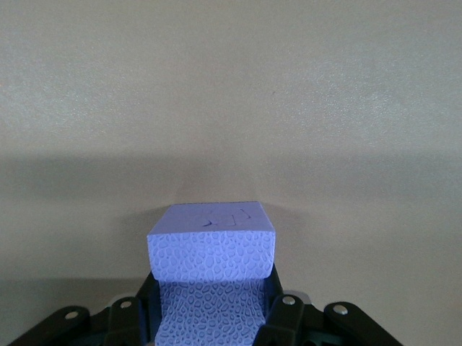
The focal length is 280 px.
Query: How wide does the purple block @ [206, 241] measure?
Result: Close to 6.0 cm.
